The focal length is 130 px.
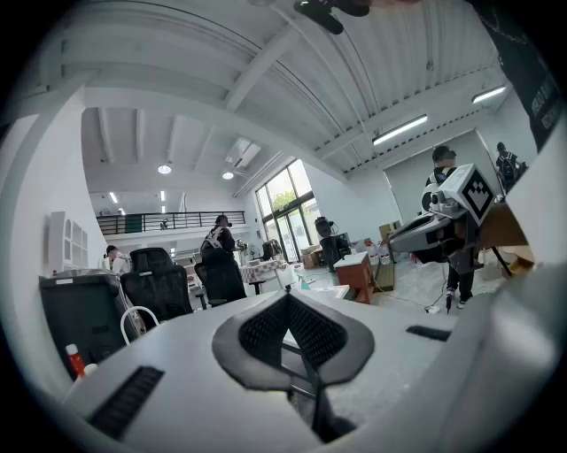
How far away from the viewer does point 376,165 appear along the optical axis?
348.5 cm

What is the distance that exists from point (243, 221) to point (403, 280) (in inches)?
302.32

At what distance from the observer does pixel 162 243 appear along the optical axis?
15.250 ft

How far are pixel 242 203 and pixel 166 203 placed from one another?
13.869ft

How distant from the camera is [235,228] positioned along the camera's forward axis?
7.140 meters

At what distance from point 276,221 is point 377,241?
14.563 ft

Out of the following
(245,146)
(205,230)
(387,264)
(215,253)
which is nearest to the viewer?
(215,253)

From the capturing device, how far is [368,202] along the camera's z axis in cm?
375.2

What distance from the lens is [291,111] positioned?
4.980 ft

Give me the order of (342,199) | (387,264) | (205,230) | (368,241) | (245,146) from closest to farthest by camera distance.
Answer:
(387,264) → (368,241) → (342,199) → (245,146) → (205,230)

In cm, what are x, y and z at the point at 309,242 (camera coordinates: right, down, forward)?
(106.2, 75.7, 554.6)

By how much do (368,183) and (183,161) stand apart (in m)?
7.927

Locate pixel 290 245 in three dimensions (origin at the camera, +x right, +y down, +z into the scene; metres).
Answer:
(0.265, 0.959, 6.150)

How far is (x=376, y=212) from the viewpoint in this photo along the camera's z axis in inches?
143.21

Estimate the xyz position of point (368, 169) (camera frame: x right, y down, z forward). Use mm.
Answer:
(2666, -1760, 3634)

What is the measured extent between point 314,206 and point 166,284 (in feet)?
16.872

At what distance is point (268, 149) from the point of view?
5.547m

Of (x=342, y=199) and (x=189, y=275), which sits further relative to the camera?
(x=189, y=275)

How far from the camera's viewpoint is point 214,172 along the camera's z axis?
6.762 m

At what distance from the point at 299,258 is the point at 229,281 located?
4671 millimetres

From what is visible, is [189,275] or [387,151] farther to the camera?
[189,275]

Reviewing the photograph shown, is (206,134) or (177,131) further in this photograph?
(206,134)

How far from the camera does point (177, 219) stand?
5279 millimetres
